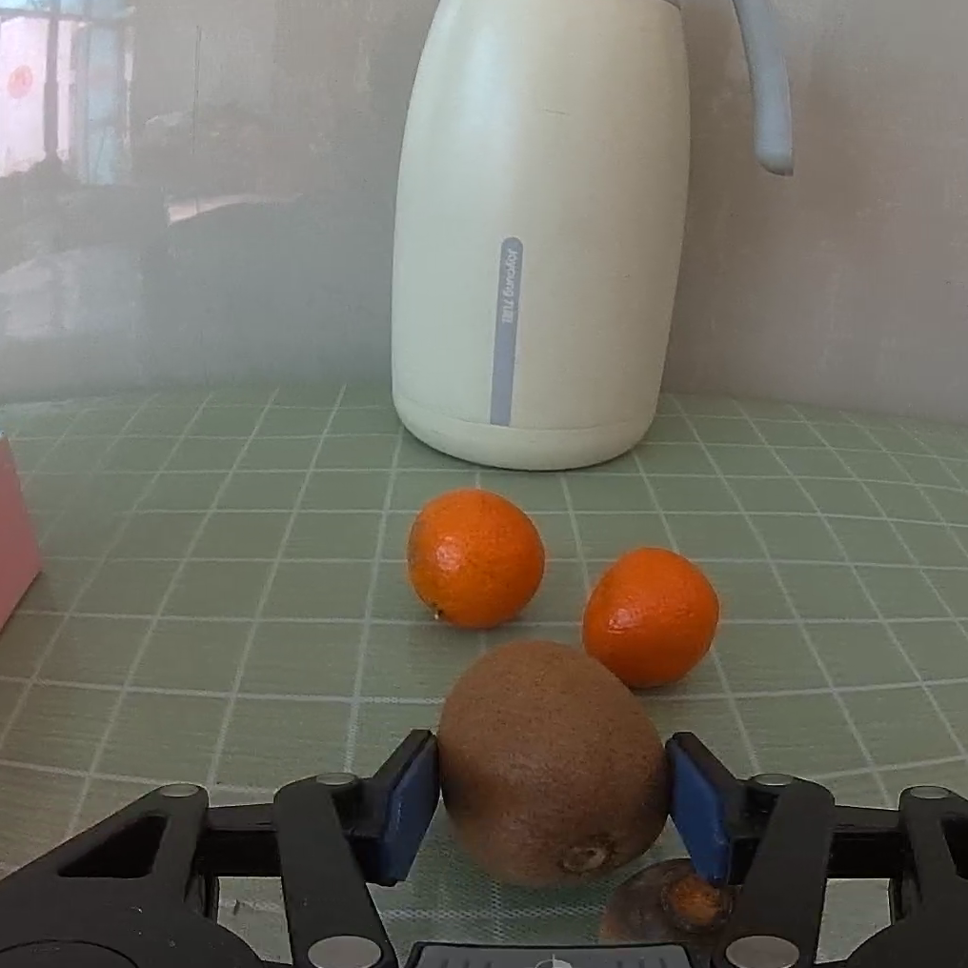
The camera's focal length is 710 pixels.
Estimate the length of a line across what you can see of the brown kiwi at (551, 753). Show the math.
Real size: about 4.9 cm
Edge pixels: (539, 640), (566, 884)
Apparent size = sqrt((566 - 539)^2 + (884 - 640)^2) = 245 px
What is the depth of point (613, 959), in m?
0.061
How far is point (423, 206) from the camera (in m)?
0.256
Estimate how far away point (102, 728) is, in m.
0.171
